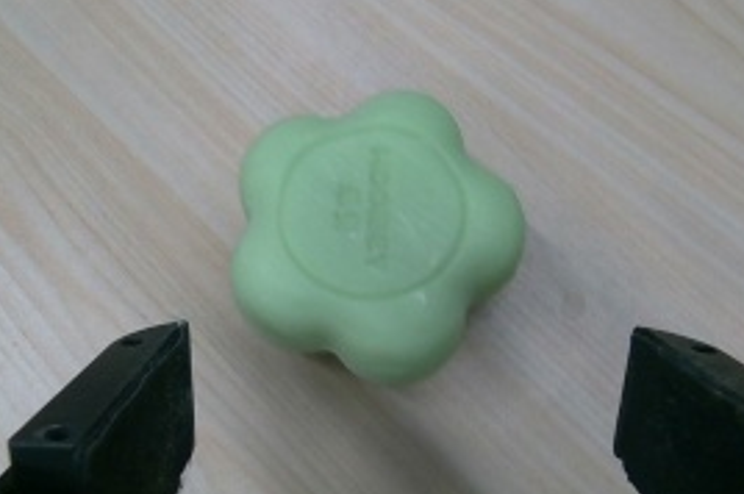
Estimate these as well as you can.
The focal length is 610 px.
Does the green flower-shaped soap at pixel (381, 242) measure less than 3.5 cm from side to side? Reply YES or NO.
NO
